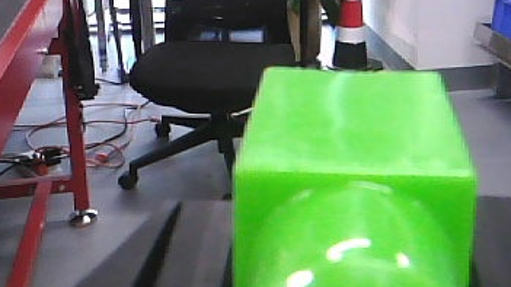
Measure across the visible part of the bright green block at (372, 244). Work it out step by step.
Real span: about 3.0 cm
Edges: (233, 244), (472, 244)
Apparent span = 472 - 233 = 239 px
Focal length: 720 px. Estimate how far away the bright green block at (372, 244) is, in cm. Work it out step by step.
Depth = focal length * real span / apparent span = 720 * 3.0 / 239 = 9.0 cm
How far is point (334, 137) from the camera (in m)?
0.095
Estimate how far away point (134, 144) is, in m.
2.795
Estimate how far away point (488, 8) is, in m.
3.230
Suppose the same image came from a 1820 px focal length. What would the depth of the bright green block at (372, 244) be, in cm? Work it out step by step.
Depth = focal length * real span / apparent span = 1820 * 3.0 / 239 = 22.8 cm
